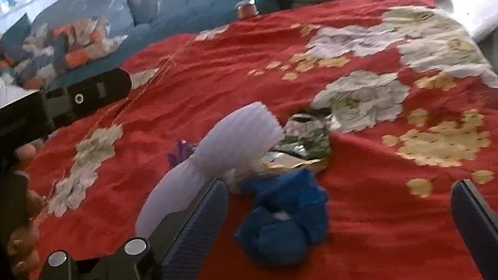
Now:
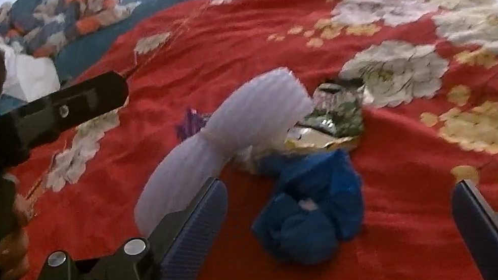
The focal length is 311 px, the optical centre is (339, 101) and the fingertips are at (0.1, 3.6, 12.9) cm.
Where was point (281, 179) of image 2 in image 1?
[257, 195]
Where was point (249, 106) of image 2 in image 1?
[230, 135]
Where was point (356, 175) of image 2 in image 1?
[321, 190]
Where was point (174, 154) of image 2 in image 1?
[166, 178]
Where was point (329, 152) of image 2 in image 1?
[297, 171]
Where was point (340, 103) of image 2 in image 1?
[310, 130]
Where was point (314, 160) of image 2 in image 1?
[284, 178]
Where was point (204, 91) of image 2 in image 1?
[191, 123]
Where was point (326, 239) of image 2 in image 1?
[298, 244]
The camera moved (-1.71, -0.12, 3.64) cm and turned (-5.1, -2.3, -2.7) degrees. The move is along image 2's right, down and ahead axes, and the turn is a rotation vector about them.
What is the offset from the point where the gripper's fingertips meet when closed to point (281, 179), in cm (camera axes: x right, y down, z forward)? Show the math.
In image 1: (257, 195)
Lens distortion: too large to triangulate
Depth ≈ 18.1 cm
Right of the camera ≈ -3.5 cm
Down from the camera ≈ 4.7 cm
From the fingertips = (right, down, depth) - fingertips = (-3.5, 4.7, 18.1) - (0.1, 3.6, 12.9) = (-3.6, 1.1, 5.2) cm
Would closing now pinch that exact spot? no
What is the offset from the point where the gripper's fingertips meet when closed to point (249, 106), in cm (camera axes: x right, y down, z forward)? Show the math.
In image 1: (230, 135)
Lens distortion: small
Without the rotation = (230, 135) rotated by (5.1, 2.3, 2.7) degrees = (244, 102)
Parallax in x = 244 - 249 = -5 px, too small to triangulate
Depth ≈ 19.1 cm
Right of the camera ≈ -5.7 cm
Down from the camera ≈ 0.4 cm
From the fingertips = (right, down, depth) - fingertips = (-5.7, 0.4, 19.1) - (0.1, 3.6, 12.9) = (-5.8, -3.2, 6.2) cm
Would closing now pinch that exact spot? no
